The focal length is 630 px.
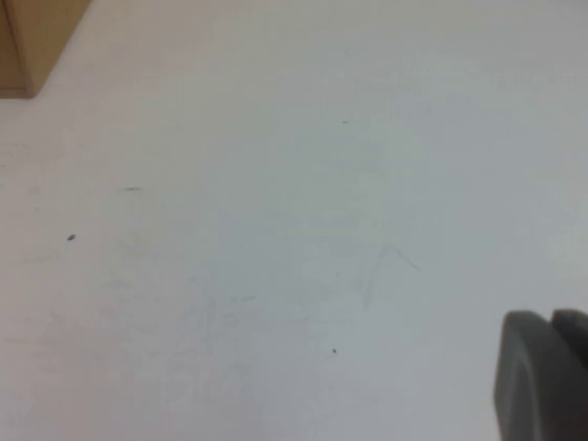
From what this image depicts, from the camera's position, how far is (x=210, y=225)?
34.2 cm

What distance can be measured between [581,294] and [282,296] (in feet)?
0.470

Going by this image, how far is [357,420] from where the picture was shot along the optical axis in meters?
0.251

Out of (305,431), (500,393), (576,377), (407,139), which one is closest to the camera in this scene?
(576,377)

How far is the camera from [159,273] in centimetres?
31.3

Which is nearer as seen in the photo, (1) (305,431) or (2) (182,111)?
(1) (305,431)

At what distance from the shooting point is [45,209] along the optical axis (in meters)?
0.350

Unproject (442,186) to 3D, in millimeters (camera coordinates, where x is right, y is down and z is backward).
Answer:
(86, -20, -372)

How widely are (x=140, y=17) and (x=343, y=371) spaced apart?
39.9 centimetres

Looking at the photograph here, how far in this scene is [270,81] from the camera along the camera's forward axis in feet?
1.536

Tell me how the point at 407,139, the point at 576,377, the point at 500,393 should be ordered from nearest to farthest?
the point at 576,377 → the point at 500,393 → the point at 407,139

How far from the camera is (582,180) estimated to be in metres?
0.378

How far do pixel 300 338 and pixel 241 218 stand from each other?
90mm

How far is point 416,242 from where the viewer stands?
0.333 m

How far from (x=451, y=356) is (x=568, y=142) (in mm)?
203

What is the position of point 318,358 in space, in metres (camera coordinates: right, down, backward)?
(0.011, 0.060, -0.274)

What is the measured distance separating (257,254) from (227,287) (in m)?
0.028

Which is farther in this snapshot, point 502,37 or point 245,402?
point 502,37

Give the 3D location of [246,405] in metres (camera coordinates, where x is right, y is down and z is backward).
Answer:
(-0.019, 0.075, -0.255)

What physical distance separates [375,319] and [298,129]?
0.168 meters

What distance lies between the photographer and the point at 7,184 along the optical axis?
1.204 ft

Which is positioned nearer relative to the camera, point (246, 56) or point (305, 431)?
point (305, 431)

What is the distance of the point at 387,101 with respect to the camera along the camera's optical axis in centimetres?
44.9
